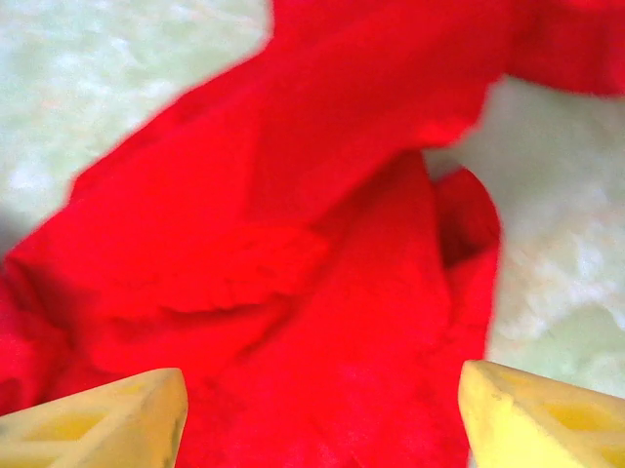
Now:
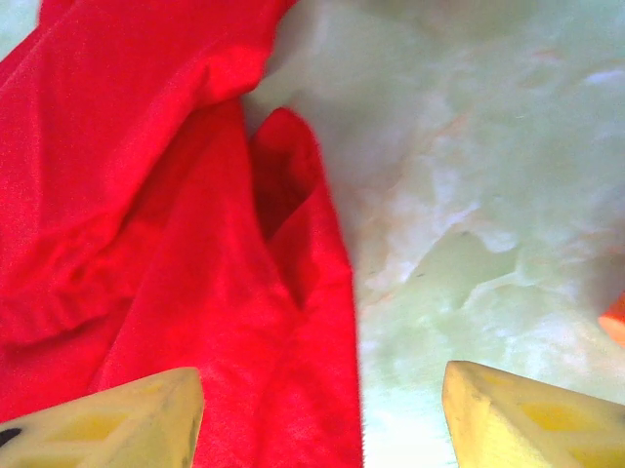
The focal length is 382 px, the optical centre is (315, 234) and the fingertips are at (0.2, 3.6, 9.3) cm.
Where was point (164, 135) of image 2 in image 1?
[363, 168]
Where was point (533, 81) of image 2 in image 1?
out of view
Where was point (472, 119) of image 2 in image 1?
out of view
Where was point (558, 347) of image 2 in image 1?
out of view
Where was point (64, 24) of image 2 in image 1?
[292, 65]
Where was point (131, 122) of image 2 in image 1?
[334, 151]
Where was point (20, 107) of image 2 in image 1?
[240, 119]
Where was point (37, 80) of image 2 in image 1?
[260, 102]
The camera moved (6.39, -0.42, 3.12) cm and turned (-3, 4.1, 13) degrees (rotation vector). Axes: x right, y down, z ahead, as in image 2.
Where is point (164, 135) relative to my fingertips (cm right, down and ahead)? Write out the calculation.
Match in image 1: (363, 168)
Lens distortion: small
Without the rotation = (363, 168) rotated by (3, -4.1, -13) degrees = (318, 142)
Parallax in x = 318 - 164 = 154 px
Pixels from centre = 318 - 315 = 3 px
Depth = (focal length * move right - pixels from centre * move ahead) / parallax = (382 * 6.39 - 3 * 3.12) / 154 = (2440.98 - 9.36) / 154 = 2431.62 / 154 = 15.8 cm
Right of the camera = (x - centre x) * depth / focal length = (164 - 315) * 15.8 / 382 = -6.2 cm
Down from the camera = (y - centre y) * depth / focal length = (135 - 234) * 15.8 / 382 = -4.1 cm
From the fingertips = (right, down, depth) - fingertips = (-6.2, -4.1, 15.8) - (0.2, 3.6, 9.3) = (-6.4, -7.7, 6.5) cm
Between the fingers? no
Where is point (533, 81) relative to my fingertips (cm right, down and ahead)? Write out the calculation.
Match in image 1: out of view, so can't triangulate
Estimated depth ~ 15.5 cm
Right of the camera ~ 9.0 cm
Down from the camera ~ -6.3 cm
From the fingertips = (right, down, depth) - fingertips = (9.0, -6.3, 15.5) - (0.2, 3.6, 9.3) = (8.8, -9.9, 6.2) cm
Between the fingers? no
